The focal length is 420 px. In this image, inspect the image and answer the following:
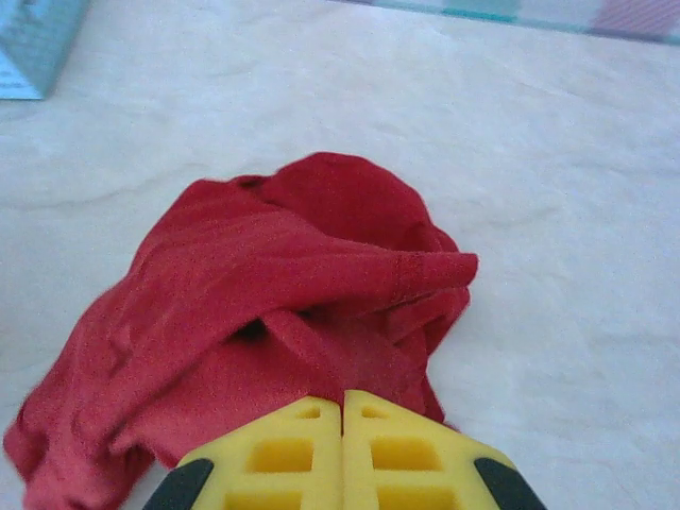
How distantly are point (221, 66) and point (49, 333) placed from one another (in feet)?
1.056

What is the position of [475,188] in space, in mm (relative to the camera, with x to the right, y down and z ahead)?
(133, -64, 394)

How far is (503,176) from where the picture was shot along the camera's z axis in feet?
1.311

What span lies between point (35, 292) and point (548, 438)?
1.417 ft

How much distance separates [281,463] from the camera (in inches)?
2.87

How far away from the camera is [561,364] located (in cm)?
32.6

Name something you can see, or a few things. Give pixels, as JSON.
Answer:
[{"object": "red cloth", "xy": [266, 308]}]

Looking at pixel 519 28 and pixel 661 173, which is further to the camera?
pixel 519 28

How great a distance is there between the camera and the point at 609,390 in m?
0.318

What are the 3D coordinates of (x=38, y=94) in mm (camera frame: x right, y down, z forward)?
(-314, -172, 438)

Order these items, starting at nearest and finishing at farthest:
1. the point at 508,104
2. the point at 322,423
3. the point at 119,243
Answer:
the point at 322,423 → the point at 119,243 → the point at 508,104

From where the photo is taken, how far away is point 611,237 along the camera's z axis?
0.371 meters

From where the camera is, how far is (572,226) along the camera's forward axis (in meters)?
0.376

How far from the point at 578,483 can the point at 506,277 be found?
6.24 inches

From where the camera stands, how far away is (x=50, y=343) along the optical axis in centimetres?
33.9

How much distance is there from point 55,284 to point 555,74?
542 millimetres

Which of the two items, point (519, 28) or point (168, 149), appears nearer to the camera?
point (168, 149)

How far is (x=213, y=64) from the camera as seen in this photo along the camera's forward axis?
1.533ft
